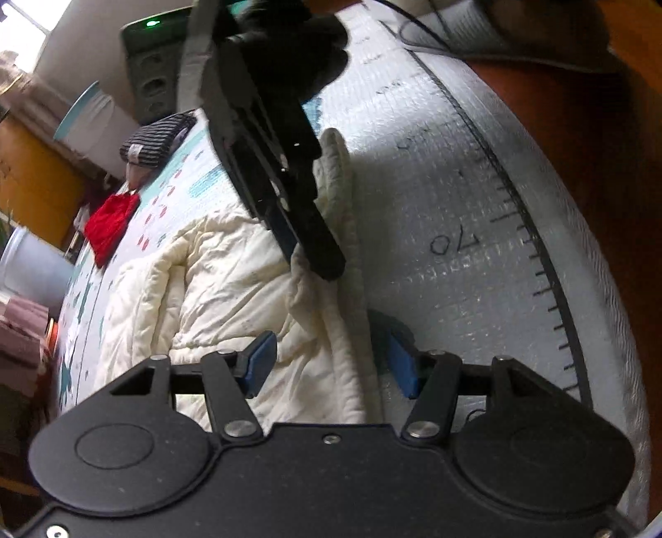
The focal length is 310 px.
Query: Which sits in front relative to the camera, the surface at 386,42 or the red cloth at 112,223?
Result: The surface at 386,42.
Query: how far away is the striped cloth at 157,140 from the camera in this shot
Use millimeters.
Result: 604 millimeters.
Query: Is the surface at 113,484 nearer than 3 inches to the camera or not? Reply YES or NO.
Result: YES.
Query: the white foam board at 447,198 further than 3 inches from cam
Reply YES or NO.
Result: YES.
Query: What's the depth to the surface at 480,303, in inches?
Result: 5.3 inches.
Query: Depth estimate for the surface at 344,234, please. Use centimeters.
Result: 18.5 centimeters.
